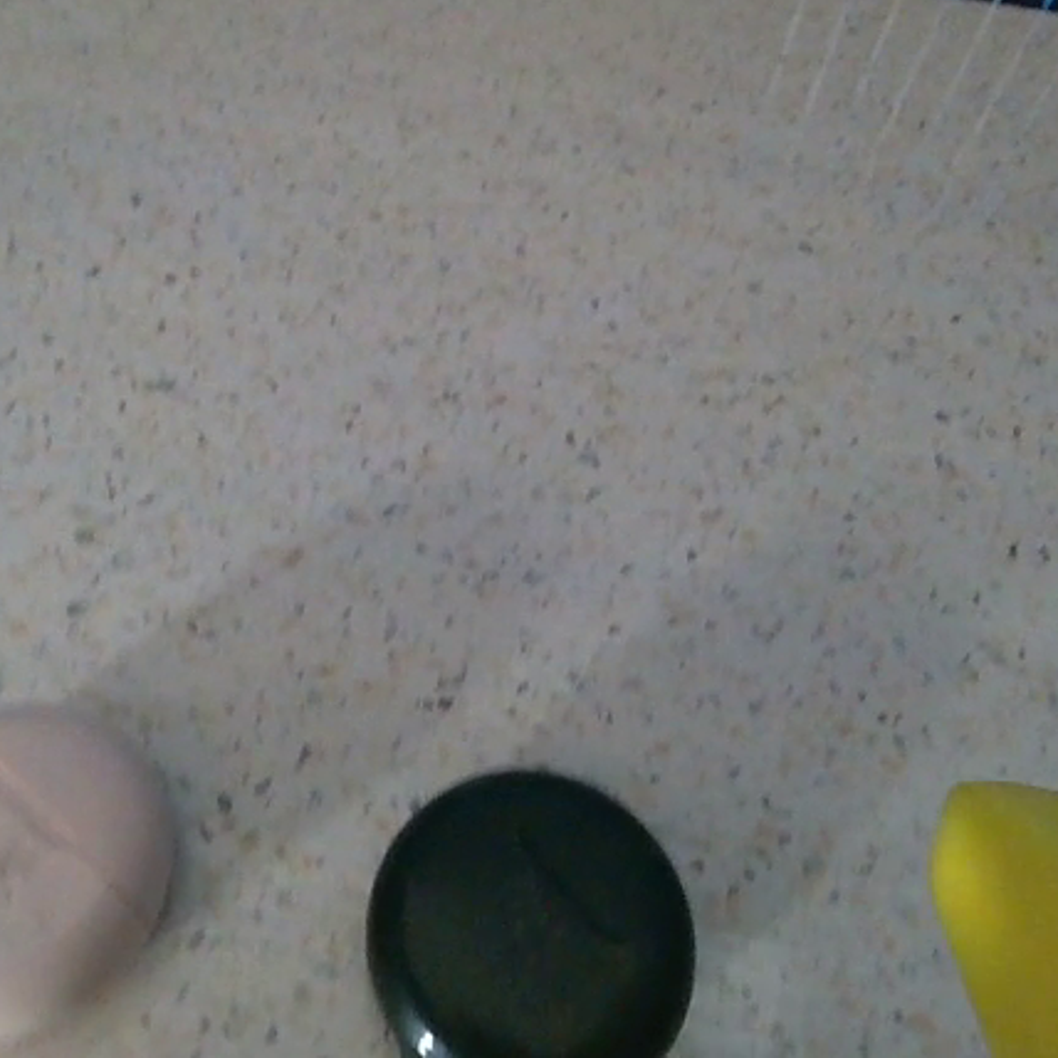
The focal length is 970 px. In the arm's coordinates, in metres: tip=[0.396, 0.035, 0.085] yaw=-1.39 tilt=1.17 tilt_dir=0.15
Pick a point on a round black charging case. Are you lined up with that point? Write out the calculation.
Round black charging case: at (532, 923)
Where the gripper would land if lowered vertically: (423, 979)
Error right in the picture ≈ 0.017 m
Error up in the picture ≈ 0.007 m
Picture right, in the arm's axes = (cos(yaw), sin(yaw)) = (cos(-1.39), sin(-1.39)) = (0.180, -0.984)
Picture up, in the arm's axes = (-sin(yaw), cos(yaw)) = (0.984, 0.180)
Move = error right × picture right + error up × picture up = 0.017 × (0.180, -0.984) + 0.007 × (0.984, 0.180) = (0.010, -0.015) m
Target = tip + move = (0.396, 0.035) + (0.010, -0.015) = (0.406, 0.020) m
Length of the move = √(0.010² + (-0.015)²) = 0.018 m
Lined up (within 0.02 m)? 0.018 < 0.02, so yes
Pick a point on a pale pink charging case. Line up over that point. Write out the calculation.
Pale pink charging case: at (50, 849)
Where the gripper would land if lowered vertically: (423, 979)
Error right in the picture ≈ -0.056 m
Error up in the picture ≈ 0.017 m
Picture right, in the arm's axes = (cos(yaw), sin(yaw)) = (cos(-1.39), sin(-1.39)) = (0.180, -0.984)
Picture up, in the arm's axes = (-sin(yaw), cos(yaw)) = (0.984, 0.180)
Move = error right × picture right + error up × picture up = -0.056 × (0.180, -0.984) + 0.017 × (0.984, 0.180) = (0.007, 0.058) m
Target = tip + move = (0.396, 0.035) + (0.007, 0.058) = (0.403, 0.093) m
Length of the move = √(0.007² + 0.058²) = 0.058 m
Lined up before moving (within 0.02 m)? 0.058 ≥ 0.02, so no
